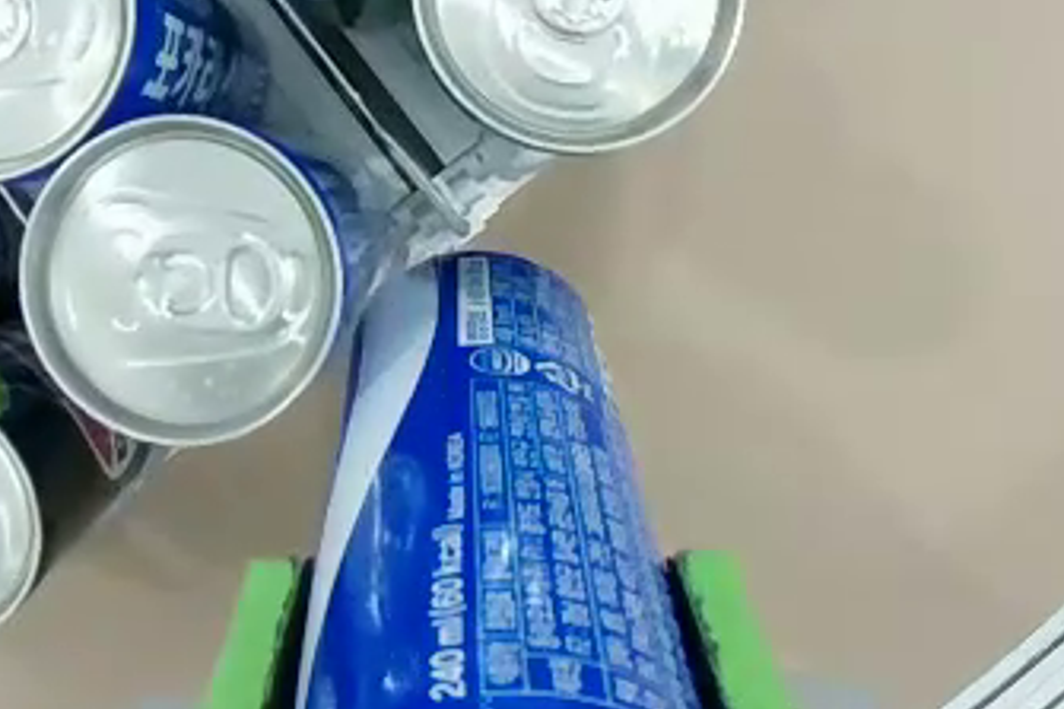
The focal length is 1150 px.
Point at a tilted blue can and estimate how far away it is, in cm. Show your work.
Pixel: (484, 532)
Edges: (303, 626), (681, 626)
Size in the image = 681 − 303 = 378 px
Real size ≈ 4.3 cm
Depth = focal length × real size / size in the image = 1150 × 4.3 / 378 = 13.1 cm
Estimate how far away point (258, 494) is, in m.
0.324
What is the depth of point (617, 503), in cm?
14.4
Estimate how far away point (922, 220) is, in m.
0.326
